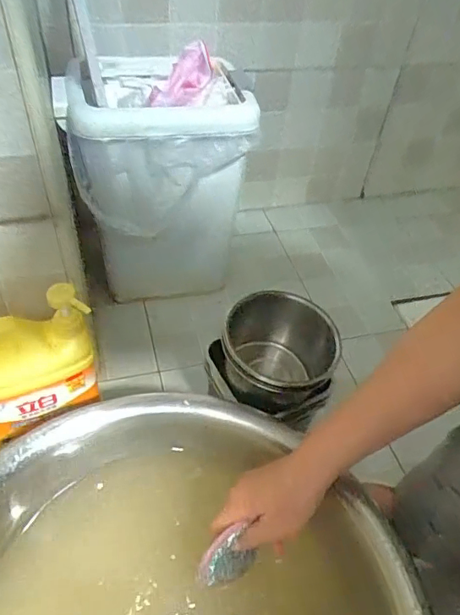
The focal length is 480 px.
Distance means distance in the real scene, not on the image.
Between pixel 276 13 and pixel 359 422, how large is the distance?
2.275 feet

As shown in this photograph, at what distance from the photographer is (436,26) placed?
0.87 metres

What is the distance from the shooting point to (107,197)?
664 millimetres

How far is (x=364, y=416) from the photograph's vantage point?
40.2 cm

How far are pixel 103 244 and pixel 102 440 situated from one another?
1.006 ft

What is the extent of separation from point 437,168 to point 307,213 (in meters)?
0.34

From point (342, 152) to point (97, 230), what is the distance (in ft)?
1.92

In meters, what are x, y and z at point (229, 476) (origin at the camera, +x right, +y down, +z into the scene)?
(0.000, 0.192, 0.541)

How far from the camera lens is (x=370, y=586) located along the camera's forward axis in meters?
0.48

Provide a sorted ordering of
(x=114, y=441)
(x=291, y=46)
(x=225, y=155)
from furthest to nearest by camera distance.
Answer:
1. (x=291, y=46)
2. (x=225, y=155)
3. (x=114, y=441)

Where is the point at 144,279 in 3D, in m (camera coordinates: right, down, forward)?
(-0.142, -0.047, 0.787)

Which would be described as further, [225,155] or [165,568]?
[225,155]

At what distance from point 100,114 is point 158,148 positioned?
0.266ft

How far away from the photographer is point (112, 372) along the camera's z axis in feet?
2.42

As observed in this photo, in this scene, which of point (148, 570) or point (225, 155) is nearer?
point (148, 570)

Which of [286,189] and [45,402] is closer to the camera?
[45,402]

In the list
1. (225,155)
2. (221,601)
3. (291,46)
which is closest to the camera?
(221,601)

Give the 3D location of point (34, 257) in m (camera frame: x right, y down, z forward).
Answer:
(-0.229, -0.059, 0.556)

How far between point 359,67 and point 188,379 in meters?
0.62

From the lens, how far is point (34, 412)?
1.844 ft

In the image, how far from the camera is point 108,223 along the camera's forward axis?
2.251ft

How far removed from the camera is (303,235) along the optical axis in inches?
39.67

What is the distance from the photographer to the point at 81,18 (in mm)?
813
